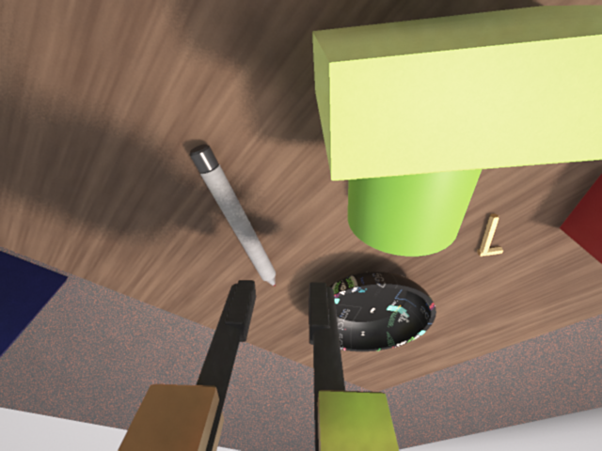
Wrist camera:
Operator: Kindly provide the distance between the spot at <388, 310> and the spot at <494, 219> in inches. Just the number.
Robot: 4
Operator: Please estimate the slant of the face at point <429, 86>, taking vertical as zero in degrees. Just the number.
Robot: 90
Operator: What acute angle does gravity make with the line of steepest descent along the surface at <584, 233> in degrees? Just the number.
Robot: 0
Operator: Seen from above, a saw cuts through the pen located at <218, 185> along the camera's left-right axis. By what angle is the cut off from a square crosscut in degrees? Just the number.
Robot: 16
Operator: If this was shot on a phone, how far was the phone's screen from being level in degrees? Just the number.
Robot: 39
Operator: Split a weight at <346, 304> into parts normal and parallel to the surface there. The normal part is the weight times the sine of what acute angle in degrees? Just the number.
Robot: 90
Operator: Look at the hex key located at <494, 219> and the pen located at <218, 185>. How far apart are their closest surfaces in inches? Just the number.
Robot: 5
